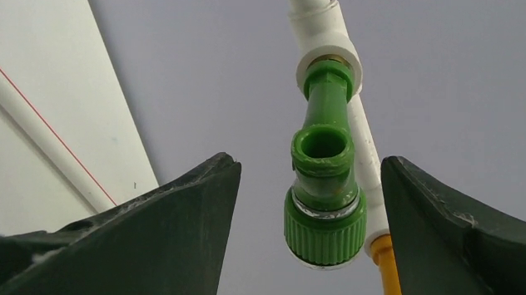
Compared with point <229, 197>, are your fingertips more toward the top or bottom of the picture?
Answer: top
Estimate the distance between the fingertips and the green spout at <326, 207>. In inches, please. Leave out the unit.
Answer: 1.0
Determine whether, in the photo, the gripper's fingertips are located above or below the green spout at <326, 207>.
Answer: above
